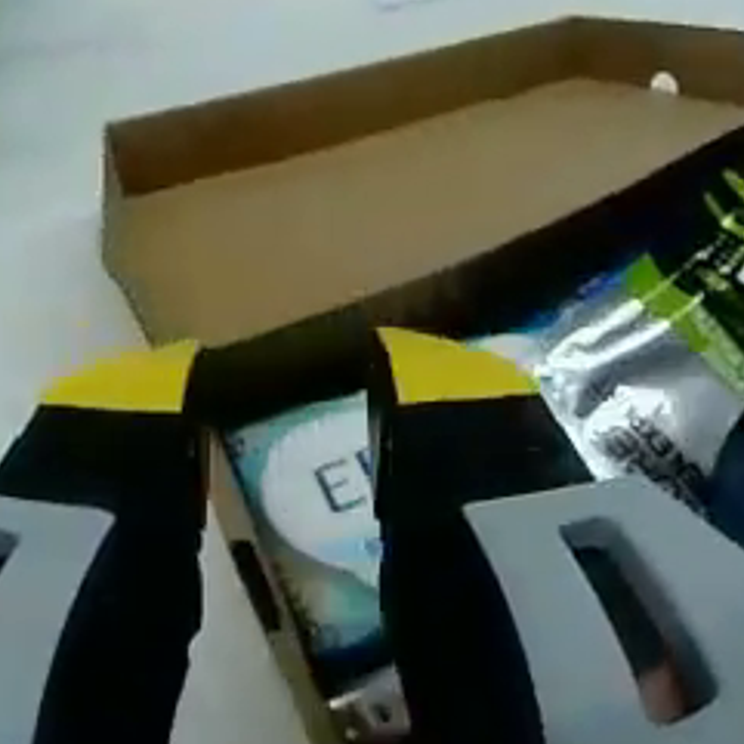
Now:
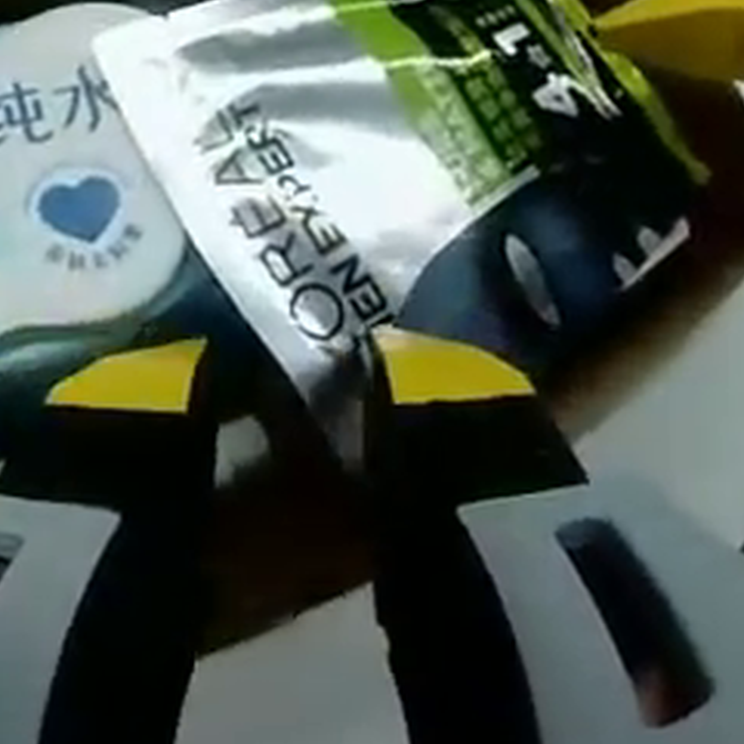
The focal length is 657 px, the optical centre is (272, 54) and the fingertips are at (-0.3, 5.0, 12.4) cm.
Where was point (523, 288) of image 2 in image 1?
out of view
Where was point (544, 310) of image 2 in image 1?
out of view
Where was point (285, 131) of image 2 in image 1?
[626, 387]
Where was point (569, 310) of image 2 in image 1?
out of view
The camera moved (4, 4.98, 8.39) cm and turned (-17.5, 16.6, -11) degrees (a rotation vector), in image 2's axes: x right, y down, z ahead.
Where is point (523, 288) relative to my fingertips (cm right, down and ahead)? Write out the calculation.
Match in image 1: out of view, so can't triangulate
Depth by eye ~ 14.2 cm
Right of the camera ~ 6.0 cm
Down from the camera ~ 5.6 cm
From the fingertips = (right, down, depth) - fingertips = (6.0, 5.6, 14.2) - (-0.3, 5.0, 12.4) = (6.3, 0.6, 1.8) cm
Between the fingers? no
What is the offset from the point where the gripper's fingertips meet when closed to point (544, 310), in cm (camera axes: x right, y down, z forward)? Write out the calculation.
Match in image 1: out of view, so can't triangulate
Depth by eye ~ 14.0 cm
Right of the camera ~ 6.6 cm
Down from the camera ~ 6.2 cm
From the fingertips = (right, down, depth) - fingertips = (6.6, 6.2, 14.0) - (-0.3, 5.0, 12.4) = (6.9, 1.2, 1.6) cm
Between the fingers? no
